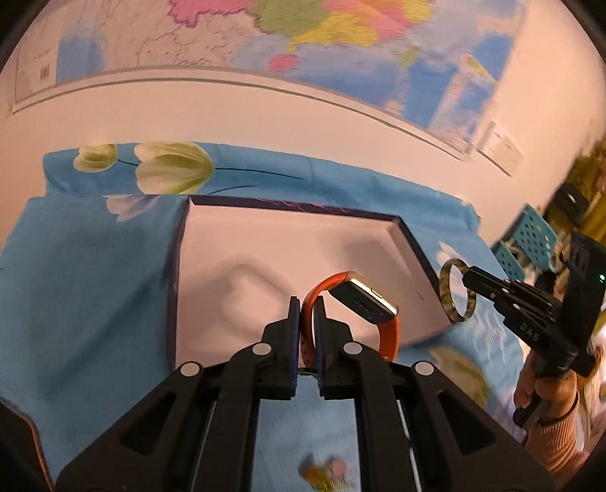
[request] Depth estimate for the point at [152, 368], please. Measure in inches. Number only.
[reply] 5.3
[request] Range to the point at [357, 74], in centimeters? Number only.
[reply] 25.8
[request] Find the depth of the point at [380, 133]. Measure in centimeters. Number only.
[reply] 34.0
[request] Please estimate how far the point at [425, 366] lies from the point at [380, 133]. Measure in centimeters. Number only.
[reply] 36.8
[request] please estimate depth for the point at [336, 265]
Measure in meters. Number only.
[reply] 0.270
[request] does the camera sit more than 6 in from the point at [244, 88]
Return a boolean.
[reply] true
